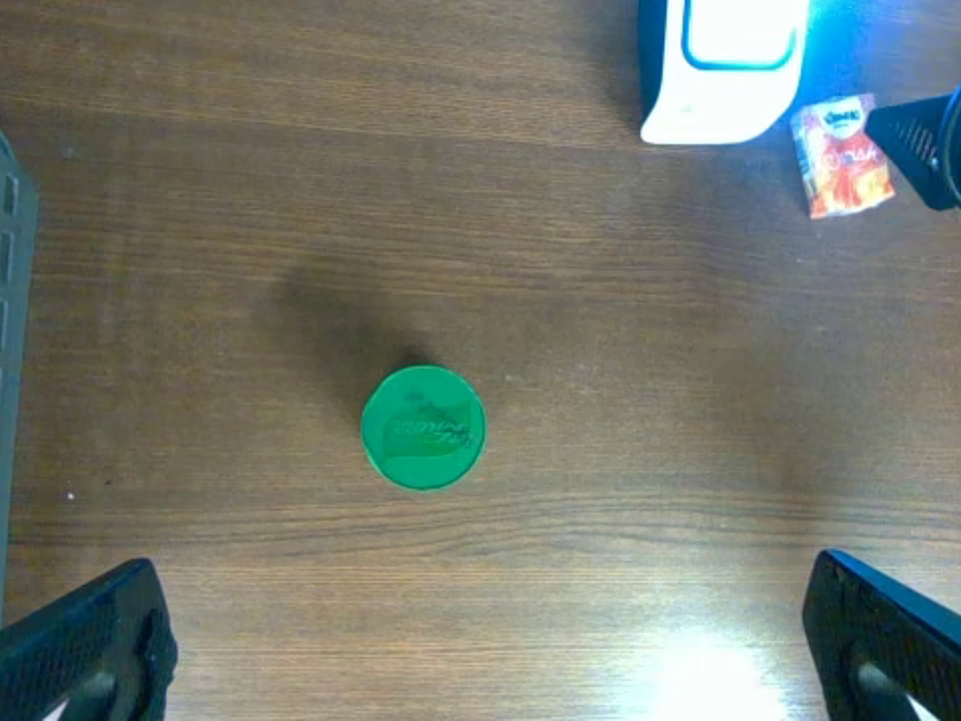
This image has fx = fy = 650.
Query: Project the fingertip-to-green container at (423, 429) vector onto the approach axis: how long is it? (in mm) Format: JSON
Result: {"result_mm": 219}
Query: Give me the side offset to the green container, measured from the fingertips. (in mm) Format: JSON Count right as positive.
Result: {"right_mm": -35}
